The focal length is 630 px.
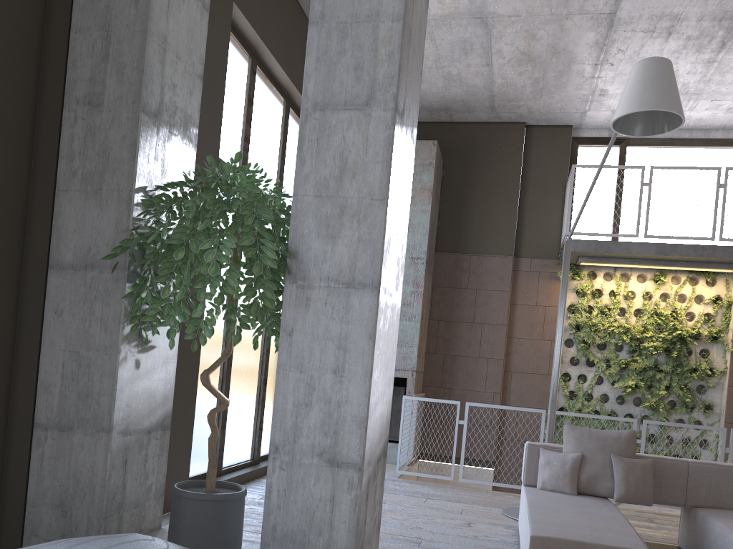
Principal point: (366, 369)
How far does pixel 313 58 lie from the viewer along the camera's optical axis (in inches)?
102

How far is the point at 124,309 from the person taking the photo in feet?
9.11

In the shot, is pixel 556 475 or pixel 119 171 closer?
pixel 119 171

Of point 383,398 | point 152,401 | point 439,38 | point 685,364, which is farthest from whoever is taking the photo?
point 685,364

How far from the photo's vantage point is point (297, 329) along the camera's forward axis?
258 cm

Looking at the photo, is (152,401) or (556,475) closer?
(152,401)

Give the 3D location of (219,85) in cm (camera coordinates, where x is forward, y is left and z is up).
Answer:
(517, 121, 234)

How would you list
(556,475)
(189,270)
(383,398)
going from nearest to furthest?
(189,270) < (383,398) < (556,475)

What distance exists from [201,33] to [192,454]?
3.62m

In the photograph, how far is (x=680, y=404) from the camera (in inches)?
348

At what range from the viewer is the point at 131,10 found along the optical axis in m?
2.79

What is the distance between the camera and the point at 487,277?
30.4 ft

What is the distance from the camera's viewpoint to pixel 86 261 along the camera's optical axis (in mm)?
2812

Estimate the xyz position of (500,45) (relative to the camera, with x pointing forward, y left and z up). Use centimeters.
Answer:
(720, -154, 371)

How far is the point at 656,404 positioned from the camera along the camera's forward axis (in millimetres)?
8823

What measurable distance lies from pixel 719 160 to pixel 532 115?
2694 millimetres

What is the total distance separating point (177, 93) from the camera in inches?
119

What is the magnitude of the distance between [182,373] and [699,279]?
24.3 ft

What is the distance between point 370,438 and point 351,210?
93 centimetres

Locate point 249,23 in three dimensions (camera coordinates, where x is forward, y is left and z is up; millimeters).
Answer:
(5607, 1045, 3092)

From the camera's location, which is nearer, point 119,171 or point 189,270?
point 189,270

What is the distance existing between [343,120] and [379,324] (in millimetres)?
844

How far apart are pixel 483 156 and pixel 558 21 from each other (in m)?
2.79
